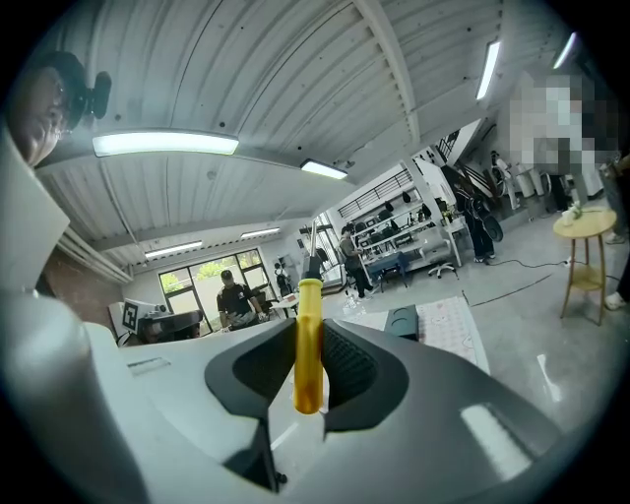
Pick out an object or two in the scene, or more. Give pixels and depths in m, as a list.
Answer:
- container [401,320]: 0.614 m

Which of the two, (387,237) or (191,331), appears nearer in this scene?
(191,331)

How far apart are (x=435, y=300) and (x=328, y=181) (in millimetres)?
3242

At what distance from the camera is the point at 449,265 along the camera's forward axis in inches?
87.39

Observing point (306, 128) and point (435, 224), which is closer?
point (306, 128)

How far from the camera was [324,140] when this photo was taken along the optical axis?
1.978m

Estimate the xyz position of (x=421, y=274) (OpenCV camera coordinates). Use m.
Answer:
(2.358, 0.511, 2.737)

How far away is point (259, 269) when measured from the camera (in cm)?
552.7

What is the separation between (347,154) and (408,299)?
2.874m

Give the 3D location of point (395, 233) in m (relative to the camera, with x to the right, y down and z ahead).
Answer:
(1.950, -0.379, 3.182)

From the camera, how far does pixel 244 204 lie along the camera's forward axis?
288.7 centimetres

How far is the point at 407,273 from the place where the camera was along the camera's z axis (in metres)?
3.193

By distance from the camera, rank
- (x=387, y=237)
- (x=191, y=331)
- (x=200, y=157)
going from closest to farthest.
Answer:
(x=191, y=331) < (x=200, y=157) < (x=387, y=237)

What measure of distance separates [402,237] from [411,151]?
2.201 m

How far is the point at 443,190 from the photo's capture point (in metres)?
3.857

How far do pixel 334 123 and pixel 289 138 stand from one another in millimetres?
653

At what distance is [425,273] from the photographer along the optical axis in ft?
8.766

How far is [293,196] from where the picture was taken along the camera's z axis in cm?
353.2
